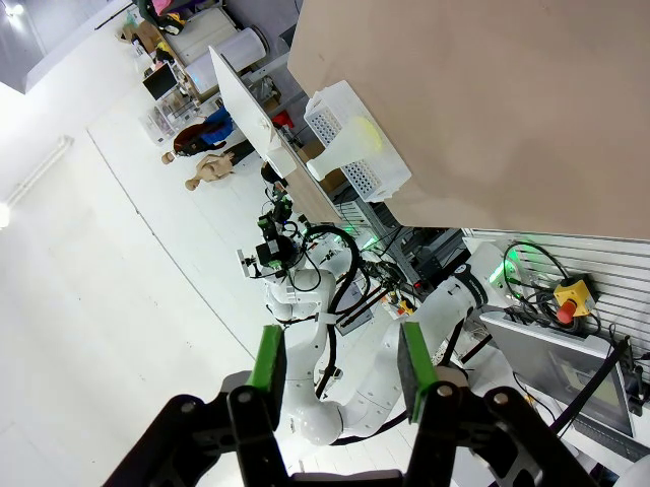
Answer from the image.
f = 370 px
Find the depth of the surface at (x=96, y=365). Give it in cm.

447cm.

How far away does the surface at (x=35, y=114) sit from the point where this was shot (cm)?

345cm.

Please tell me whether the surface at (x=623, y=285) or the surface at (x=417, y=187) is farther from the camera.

The surface at (x=417, y=187).

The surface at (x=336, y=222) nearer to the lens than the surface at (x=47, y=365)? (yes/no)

Yes.

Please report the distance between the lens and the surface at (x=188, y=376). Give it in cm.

487cm.

